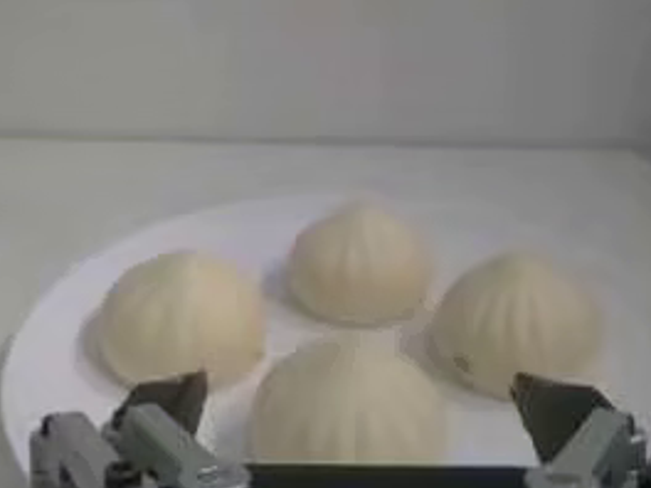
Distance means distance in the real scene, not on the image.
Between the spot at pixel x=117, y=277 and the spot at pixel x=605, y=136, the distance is 0.451 meters.
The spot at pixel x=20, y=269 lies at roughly 0.493 meters from the camera.
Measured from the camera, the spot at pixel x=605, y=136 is 0.693 meters away.
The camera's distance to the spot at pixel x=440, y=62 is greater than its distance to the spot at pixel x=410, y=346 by 0.236 meters.
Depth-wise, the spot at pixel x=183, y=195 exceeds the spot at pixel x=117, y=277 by 0.165 meters.
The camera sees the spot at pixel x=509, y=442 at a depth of 0.357 meters.
